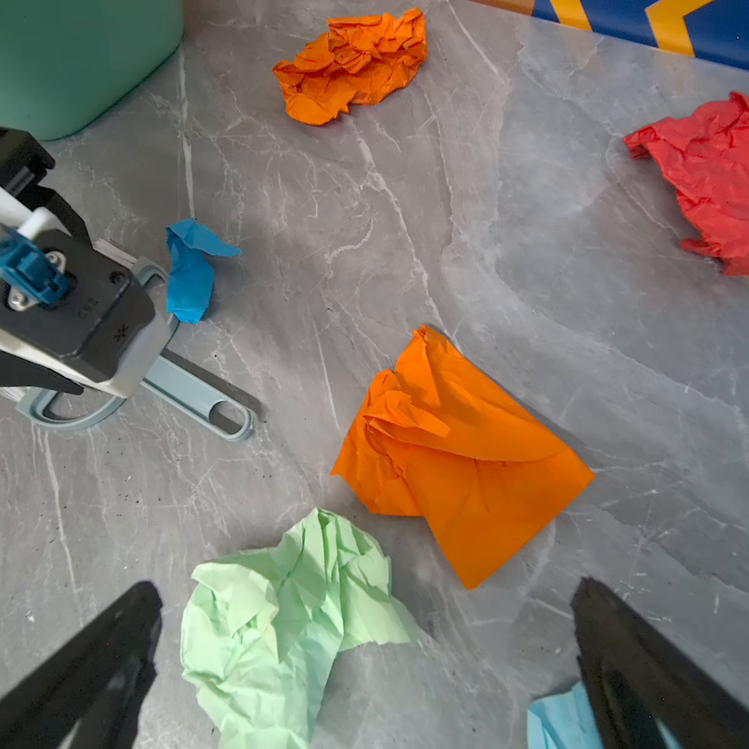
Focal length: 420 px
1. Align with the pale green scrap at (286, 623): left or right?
Left!
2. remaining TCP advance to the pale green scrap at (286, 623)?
Estimated 3.9 centimeters.
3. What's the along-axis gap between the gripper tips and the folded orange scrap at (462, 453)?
About 9.7 centimeters, forward only.
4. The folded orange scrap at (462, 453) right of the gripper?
Yes
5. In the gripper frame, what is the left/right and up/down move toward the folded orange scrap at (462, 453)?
It's 4.8 centimeters to the right and 3.8 centimeters down.
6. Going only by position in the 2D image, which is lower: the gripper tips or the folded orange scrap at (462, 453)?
In the 2D image, the gripper tips appear lower than the folded orange scrap at (462, 453).
